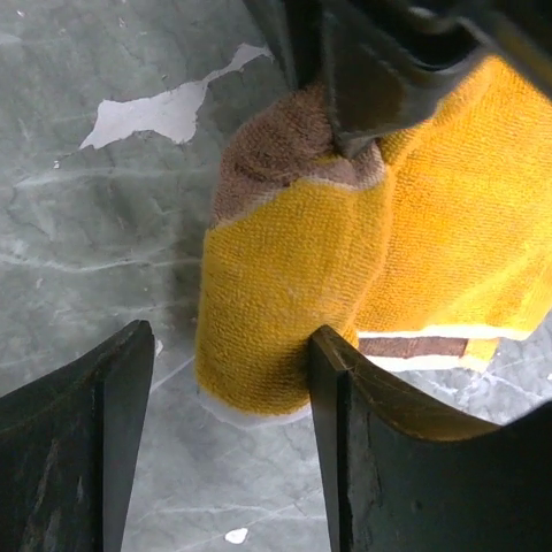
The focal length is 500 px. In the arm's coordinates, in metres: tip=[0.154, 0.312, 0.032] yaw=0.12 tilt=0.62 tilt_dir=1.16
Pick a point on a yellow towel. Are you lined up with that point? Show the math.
Yellow towel: pixel (413, 244)
Spot straight below the gripper: (228, 336)
Gap right in the image ≈ 0.069 m
Gap up in the image ≈ 0.020 m
Image right, in the arm's axes = (cos(yaw), sin(yaw)) = (cos(0.12), sin(0.12)) = (0.993, 0.120)
Image up, in the arm's axes = (-sin(yaw), cos(yaw)) = (-0.120, 0.993)
Move = gap right · image right + gap up · image up = 0.069 · (0.993, 0.120) + 0.020 · (-0.120, 0.993) = (0.066, 0.028) m
Goal = tip + move = (0.154, 0.312) + (0.066, 0.028) = (0.220, 0.340) m
Length of the move = √(0.066² + 0.028²) = 0.072 m
Lined up (within 0.02 m)? 0.072 ≥ 0.02, so no
